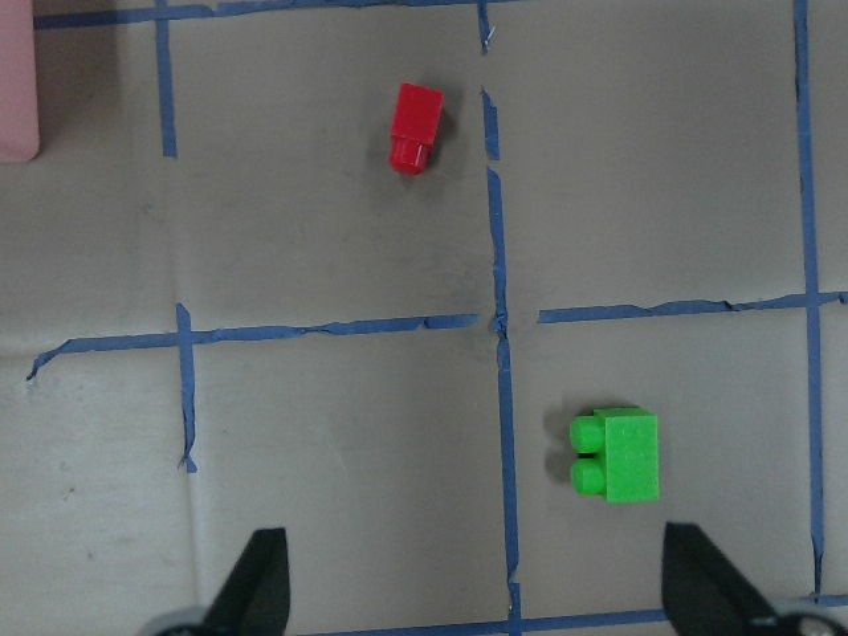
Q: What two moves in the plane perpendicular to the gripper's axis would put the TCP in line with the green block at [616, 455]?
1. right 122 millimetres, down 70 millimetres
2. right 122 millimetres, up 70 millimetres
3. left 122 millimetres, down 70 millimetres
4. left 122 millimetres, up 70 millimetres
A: 1
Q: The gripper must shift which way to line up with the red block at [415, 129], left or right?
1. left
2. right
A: 1
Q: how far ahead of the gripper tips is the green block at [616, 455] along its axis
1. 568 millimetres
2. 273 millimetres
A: 2
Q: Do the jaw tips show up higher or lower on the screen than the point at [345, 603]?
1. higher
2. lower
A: 1
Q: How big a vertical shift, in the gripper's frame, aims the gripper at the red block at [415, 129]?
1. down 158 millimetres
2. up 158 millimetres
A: 2
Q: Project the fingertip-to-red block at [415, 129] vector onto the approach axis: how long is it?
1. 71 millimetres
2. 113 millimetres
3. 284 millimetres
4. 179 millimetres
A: 3
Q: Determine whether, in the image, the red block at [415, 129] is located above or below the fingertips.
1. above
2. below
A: 1
